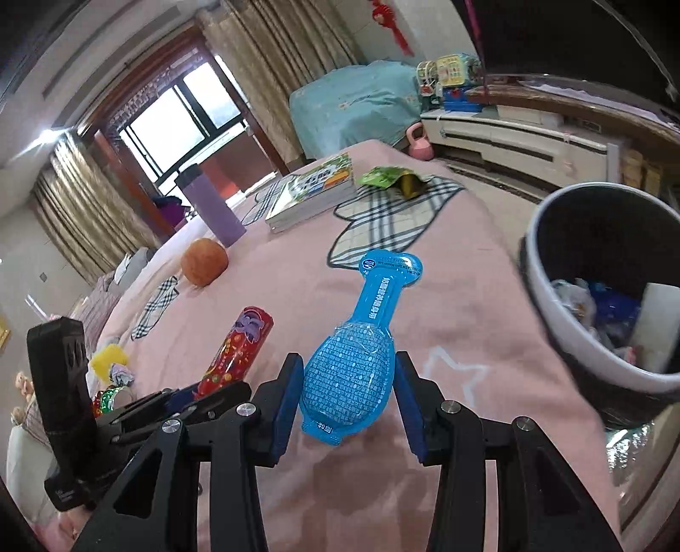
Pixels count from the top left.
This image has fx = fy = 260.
The depth of the bin at (553, 297) is 0.12 m.
In the depth comparison of point (135, 200) and point (471, 285), the closer one is point (471, 285).
The camera is separated from the blue packet at (355, 361) by 0.11 m.
The distance from the bin at (553, 297) to the blue packet at (355, 361) is 0.12 m.
The distance between the lens and point (169, 236) is 2.21 m.
